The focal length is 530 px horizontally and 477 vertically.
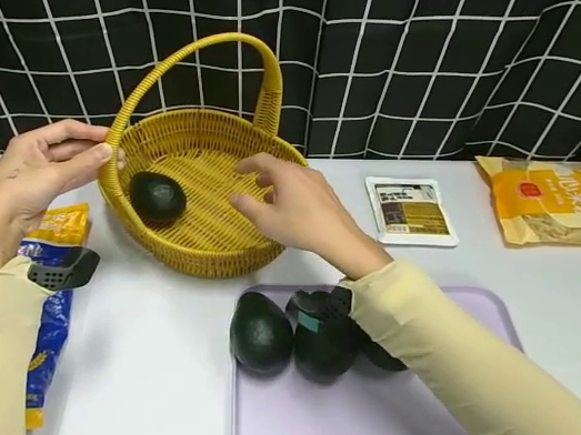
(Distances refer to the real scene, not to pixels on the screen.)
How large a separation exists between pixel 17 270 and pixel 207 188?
33.1 centimetres

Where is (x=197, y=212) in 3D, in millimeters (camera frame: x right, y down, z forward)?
(-119, -7, 675)

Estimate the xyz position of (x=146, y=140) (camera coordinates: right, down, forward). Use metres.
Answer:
(-0.195, -0.115, 0.697)

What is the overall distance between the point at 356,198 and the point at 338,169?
0.059 meters

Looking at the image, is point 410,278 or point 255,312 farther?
point 255,312

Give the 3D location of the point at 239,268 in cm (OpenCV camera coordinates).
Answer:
(-5.8, 6.3, 61.0)

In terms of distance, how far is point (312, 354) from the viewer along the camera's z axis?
546 mm

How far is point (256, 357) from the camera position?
533 millimetres

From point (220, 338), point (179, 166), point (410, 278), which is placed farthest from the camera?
point (179, 166)

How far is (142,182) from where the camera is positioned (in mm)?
635

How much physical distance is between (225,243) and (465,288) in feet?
0.931

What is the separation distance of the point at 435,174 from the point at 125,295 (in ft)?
1.455

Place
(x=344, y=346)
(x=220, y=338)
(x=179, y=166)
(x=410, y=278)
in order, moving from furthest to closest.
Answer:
(x=179, y=166) > (x=220, y=338) > (x=344, y=346) > (x=410, y=278)

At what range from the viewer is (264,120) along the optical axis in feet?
2.183

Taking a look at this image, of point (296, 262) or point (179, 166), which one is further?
point (179, 166)

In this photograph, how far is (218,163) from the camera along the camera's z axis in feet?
2.411

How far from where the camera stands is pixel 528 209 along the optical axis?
0.700 m

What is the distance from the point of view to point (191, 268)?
0.615 metres

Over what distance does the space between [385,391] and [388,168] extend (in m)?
0.325

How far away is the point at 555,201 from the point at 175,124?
50.1cm

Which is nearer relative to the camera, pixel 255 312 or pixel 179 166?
pixel 255 312

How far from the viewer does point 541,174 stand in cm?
72.8

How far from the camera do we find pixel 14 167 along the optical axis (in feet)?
1.350
